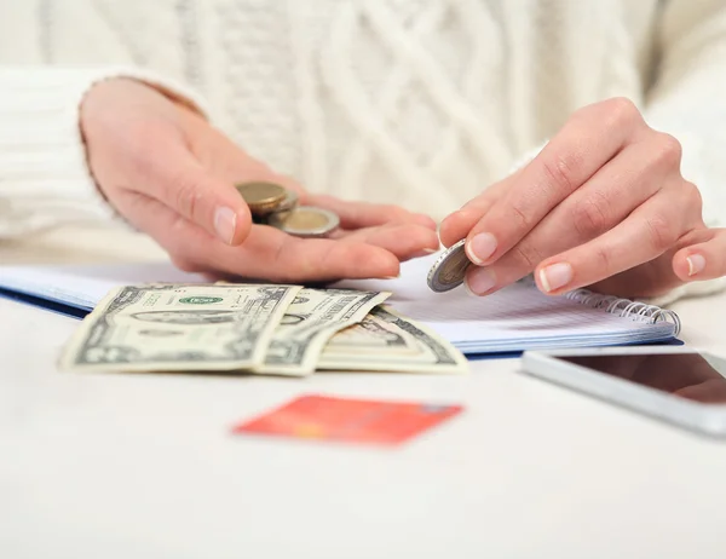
**Question:** What would a ruler say the red card is, lengthwise? A rough figure will do.
**Answer:** ~69 millimeters

**Question:** Let me know the length of the silver coin at column 305, row 222. A rough figure will do.
**Answer:** ~34 millimeters

**Question:** Give me the range from the camera to the red card. A rough figure will do.
**Answer:** ~361 millimeters

